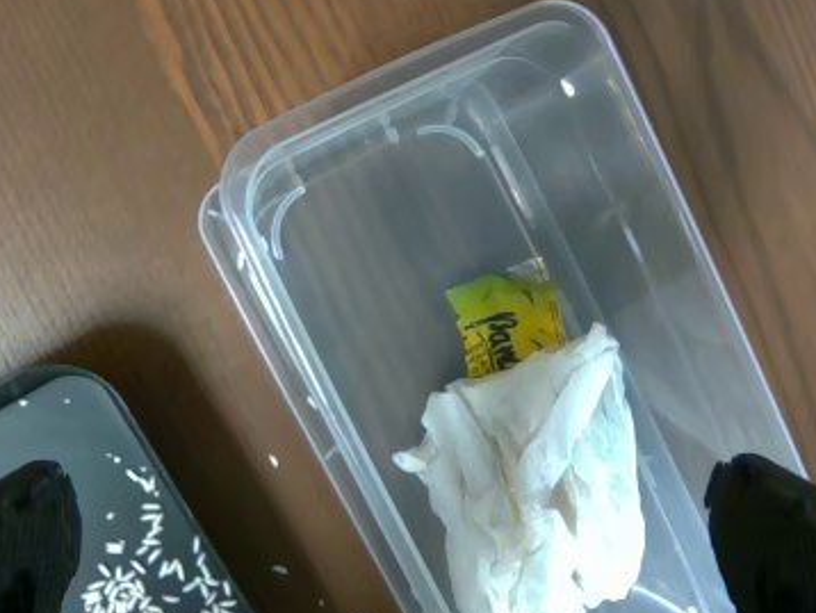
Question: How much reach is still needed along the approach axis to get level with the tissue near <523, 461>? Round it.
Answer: About 16 centimetres.

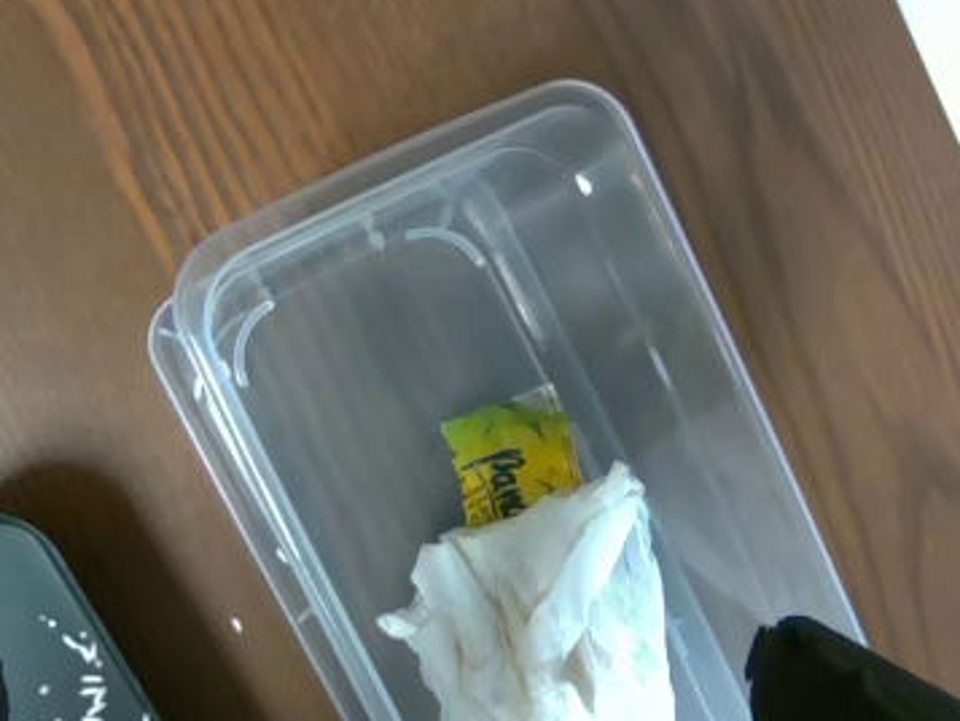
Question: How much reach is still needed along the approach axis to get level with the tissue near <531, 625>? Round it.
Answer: About 16 centimetres.

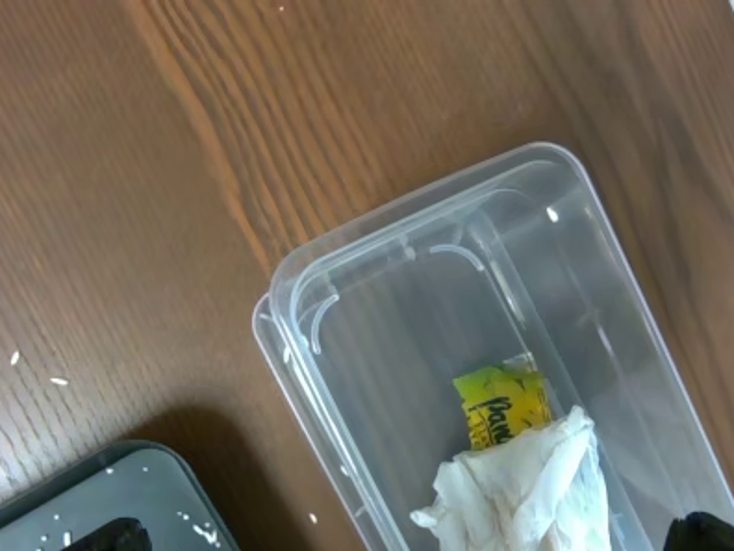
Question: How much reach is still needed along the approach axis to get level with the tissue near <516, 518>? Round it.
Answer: About 16 centimetres.

